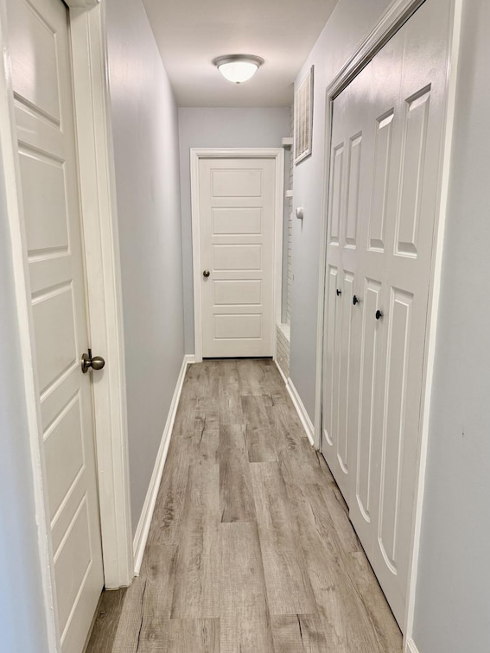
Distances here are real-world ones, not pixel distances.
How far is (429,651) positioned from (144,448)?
1340 mm

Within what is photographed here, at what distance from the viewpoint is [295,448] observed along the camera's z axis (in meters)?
2.90

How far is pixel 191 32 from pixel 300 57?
0.81 m

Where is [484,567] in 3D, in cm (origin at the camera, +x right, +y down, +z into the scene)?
(53, 54, 103)

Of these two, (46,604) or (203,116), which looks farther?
(203,116)

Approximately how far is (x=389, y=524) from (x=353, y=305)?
0.91 meters

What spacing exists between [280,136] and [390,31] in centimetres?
296

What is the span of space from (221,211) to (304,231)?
5.19 feet

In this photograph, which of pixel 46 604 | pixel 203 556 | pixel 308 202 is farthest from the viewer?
pixel 308 202

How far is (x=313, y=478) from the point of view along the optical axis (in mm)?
2565

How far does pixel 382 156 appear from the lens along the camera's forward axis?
1698mm

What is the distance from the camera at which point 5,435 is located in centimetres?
83

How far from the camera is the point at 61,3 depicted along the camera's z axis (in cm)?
133

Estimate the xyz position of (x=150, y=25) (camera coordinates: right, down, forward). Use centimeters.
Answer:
(-51, -164, 247)

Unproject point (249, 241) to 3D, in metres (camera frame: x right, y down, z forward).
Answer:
(0.04, -0.87, 4.65)

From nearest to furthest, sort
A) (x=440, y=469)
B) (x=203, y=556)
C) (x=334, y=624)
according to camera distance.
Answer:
(x=440, y=469) → (x=334, y=624) → (x=203, y=556)

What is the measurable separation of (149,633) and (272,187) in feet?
12.8

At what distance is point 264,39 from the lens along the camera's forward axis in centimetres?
271

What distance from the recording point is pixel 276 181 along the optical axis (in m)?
4.52

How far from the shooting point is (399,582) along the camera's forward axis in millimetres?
1568

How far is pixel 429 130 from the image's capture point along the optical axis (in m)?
1.32

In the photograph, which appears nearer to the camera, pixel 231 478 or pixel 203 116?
pixel 231 478

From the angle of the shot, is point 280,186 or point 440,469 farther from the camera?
point 280,186
